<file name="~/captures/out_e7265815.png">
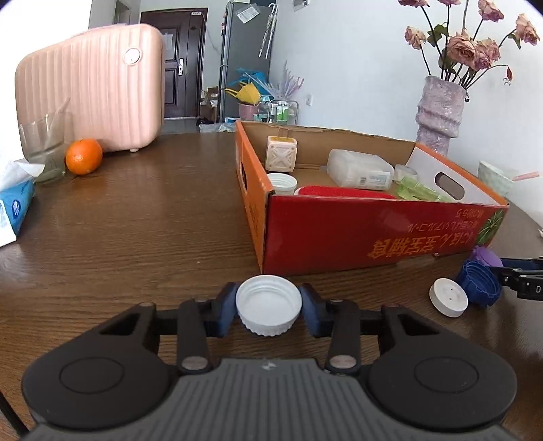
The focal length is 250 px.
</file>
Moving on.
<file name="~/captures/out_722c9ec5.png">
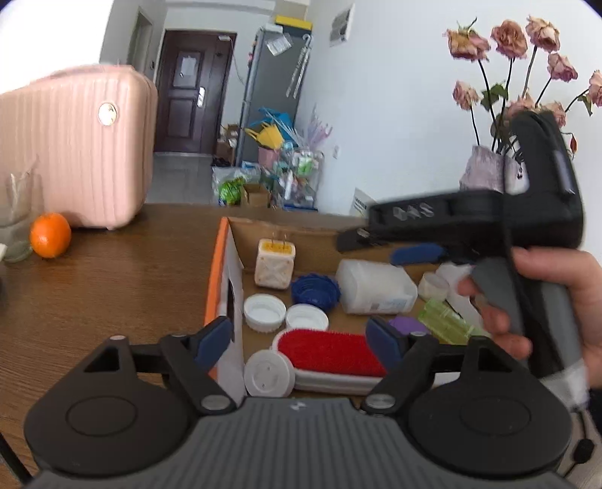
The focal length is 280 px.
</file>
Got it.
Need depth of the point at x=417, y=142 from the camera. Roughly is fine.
Around 106 cm
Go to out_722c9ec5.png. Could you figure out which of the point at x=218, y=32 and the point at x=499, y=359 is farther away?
The point at x=218, y=32
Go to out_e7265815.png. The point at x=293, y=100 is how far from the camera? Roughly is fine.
Around 200 cm
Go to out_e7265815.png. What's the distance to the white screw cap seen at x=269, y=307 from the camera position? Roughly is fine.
Around 14 cm
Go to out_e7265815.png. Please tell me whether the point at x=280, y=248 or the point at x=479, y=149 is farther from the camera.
The point at x=479, y=149
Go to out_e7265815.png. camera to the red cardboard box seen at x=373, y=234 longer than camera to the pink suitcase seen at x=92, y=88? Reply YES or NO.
NO
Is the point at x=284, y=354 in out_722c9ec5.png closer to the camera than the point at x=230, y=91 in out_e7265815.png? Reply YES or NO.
YES
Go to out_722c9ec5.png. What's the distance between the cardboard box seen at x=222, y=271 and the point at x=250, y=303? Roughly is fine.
Around 6 cm
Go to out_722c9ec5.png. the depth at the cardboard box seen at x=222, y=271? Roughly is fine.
Around 22 cm
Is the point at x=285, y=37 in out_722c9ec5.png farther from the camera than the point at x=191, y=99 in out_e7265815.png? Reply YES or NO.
NO
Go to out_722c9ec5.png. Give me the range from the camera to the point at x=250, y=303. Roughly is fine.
Around 26 cm
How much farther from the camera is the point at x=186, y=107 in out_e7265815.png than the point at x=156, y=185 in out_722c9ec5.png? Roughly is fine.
125 cm
